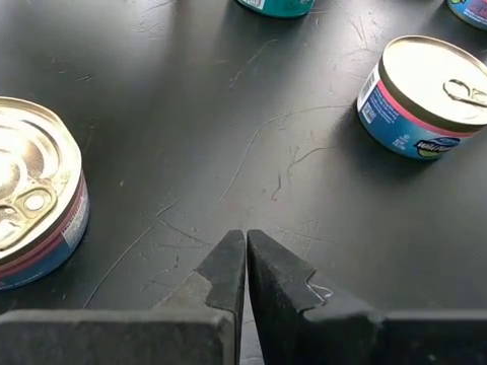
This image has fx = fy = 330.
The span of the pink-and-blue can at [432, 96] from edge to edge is 7 centimetres.
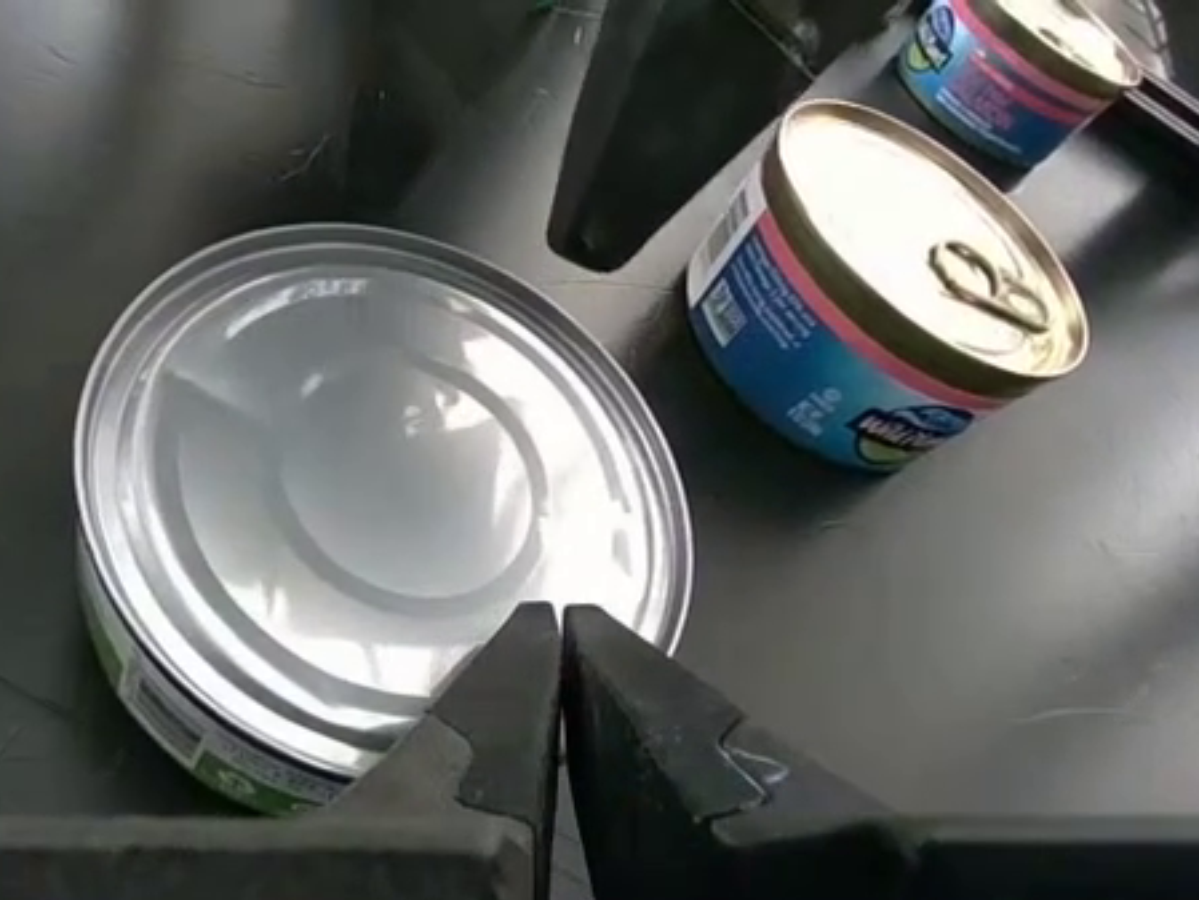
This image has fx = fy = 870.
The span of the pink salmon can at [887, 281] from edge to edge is 7 centimetres.
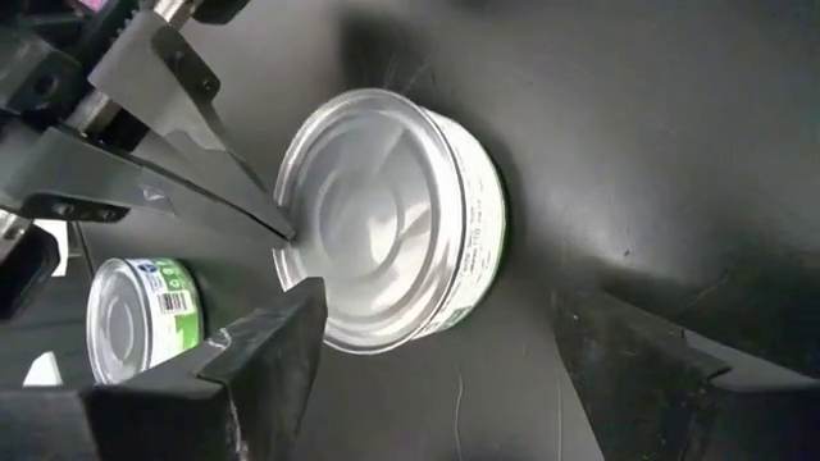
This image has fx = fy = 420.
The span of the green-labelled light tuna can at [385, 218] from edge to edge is 8 centimetres.
